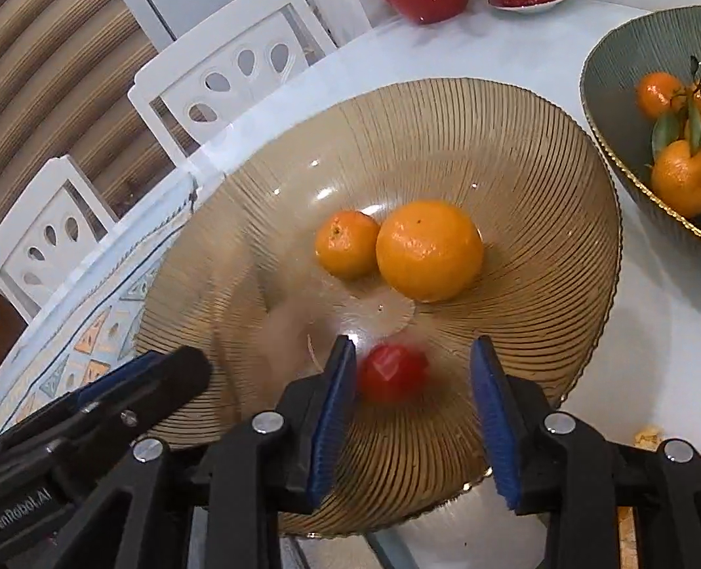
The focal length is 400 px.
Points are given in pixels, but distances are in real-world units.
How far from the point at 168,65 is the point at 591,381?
752mm

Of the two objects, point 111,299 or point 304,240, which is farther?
point 111,299

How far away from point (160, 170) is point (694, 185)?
6.485 ft

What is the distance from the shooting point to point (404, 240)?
0.205 metres

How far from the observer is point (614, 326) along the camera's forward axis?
167mm

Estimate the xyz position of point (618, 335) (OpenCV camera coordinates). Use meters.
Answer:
(0.127, 0.028, 0.163)

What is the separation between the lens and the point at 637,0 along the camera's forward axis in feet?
0.982

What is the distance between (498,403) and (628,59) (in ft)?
0.781

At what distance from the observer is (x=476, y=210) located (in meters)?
0.234

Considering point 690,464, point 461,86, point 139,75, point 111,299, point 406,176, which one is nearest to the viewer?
point 690,464

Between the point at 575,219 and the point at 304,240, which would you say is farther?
the point at 304,240

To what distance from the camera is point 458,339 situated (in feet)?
0.657

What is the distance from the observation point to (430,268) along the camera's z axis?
198mm

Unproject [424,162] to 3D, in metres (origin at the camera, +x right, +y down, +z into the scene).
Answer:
(0.049, -0.083, 0.262)

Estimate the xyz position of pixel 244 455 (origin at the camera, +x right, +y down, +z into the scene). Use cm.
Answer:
(-2.2, 3.4, 7.3)

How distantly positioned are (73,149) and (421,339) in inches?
76.44

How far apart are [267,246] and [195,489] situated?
0.239 metres

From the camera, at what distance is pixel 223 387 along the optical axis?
235 mm

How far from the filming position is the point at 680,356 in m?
0.140

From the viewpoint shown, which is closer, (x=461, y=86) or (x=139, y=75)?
(x=461, y=86)

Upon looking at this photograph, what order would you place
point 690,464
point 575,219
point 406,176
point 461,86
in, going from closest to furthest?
point 690,464 → point 575,219 → point 461,86 → point 406,176

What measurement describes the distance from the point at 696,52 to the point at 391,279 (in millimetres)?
268

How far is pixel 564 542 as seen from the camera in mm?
46
